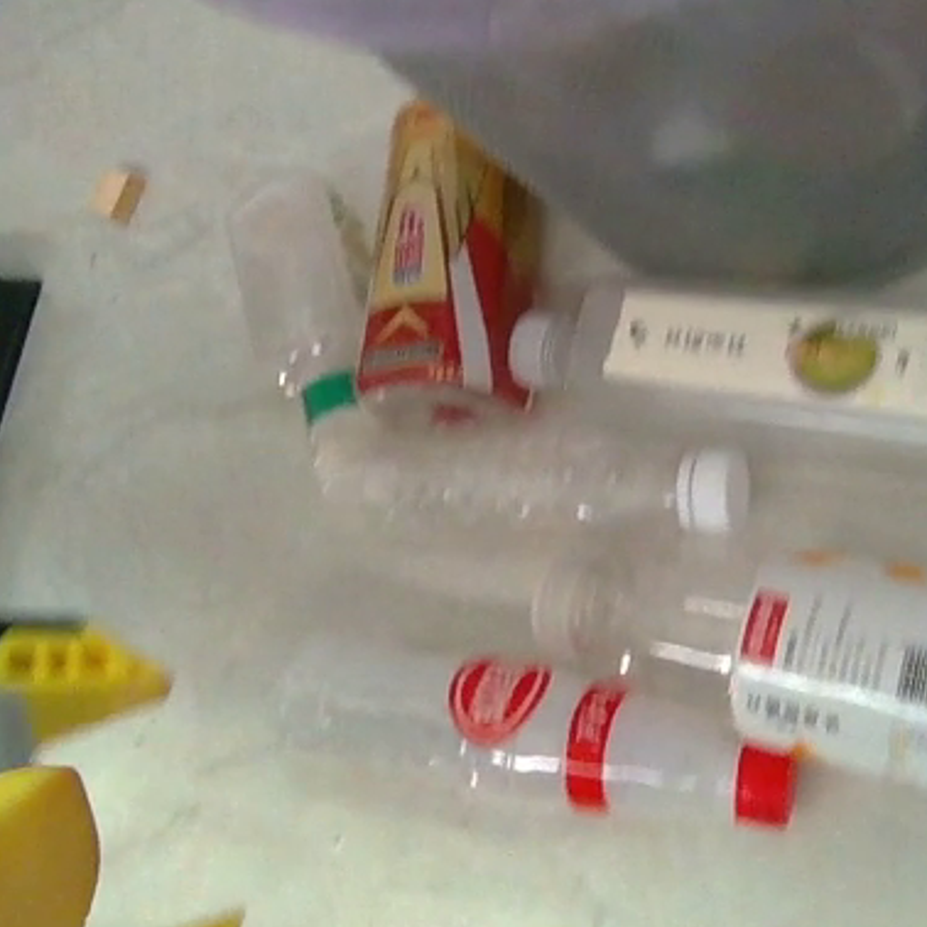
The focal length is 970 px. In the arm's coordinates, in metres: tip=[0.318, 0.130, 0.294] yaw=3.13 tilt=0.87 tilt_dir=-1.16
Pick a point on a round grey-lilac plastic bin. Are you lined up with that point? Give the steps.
Round grey-lilac plastic bin: pixel (719, 82)
Spot straight below the gripper: (880, 779)
Gap right in the picture ≈ 0.002 m
Gap up in the picture ≈ 0.165 m
Picture right, in the arm's axes = (cos(yaw), sin(yaw)) = (cos(3.13), sin(3.13)) = (-1.000, 0.012)
Picture up, in the arm's axes = (-sin(yaw), cos(yaw)) = (-0.012, -1.000)
Move = gap right × picture right + gap up × picture up = 0.002 × (-1.000, 0.012) + 0.165 × (-0.012, -1.000) = (-0.004, -0.165) m
Target = tip + move = (0.318, 0.130) + (-0.004, -0.165) = (0.314, -0.035) m
Distance to move = √((-0.004)² + (-0.165)²) = 0.165 m
Lined up (within 0.02 m)? 0.165 ≥ 0.02, so no
